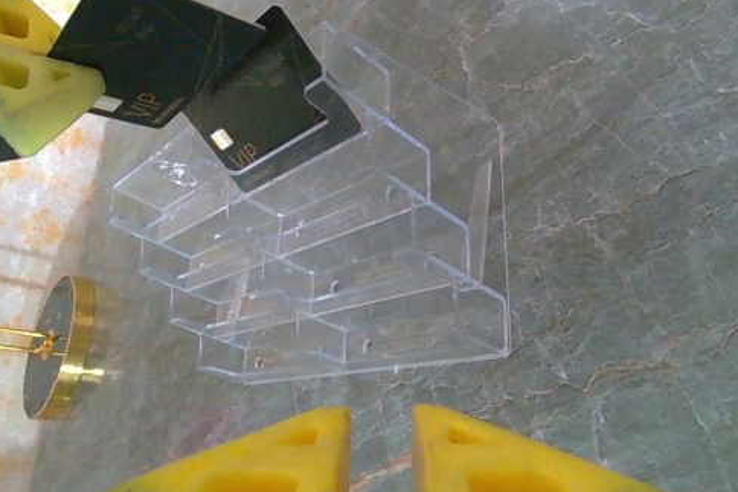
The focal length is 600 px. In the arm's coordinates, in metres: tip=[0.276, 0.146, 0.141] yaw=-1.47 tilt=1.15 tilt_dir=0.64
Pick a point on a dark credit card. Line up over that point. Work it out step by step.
Dark credit card: at (147, 44)
Spot straight below the gripper: (716, 459)
Offset right in the image ~ -0.096 m
Offset up in the image ~ 0.130 m
Image right, in the arm's axes = (cos(yaw), sin(yaw)) = (cos(-1.47), sin(-1.47)) = (0.101, -0.995)
Image up, in the arm's axes = (-sin(yaw), cos(yaw)) = (0.995, 0.101)
Move = offset right * image right + offset up * image up = -0.096 * (0.101, -0.995) + 0.130 * (0.995, 0.101) = (0.120, 0.109) m
Goal = tip + move = (0.276, 0.146) + (0.120, 0.109) = (0.396, 0.255) m
Length of the move = sqrt(0.120**2 + 0.109**2) = 0.162 m
Already lined up (within 0.02 m)? 0.162 >= 0.02, so no
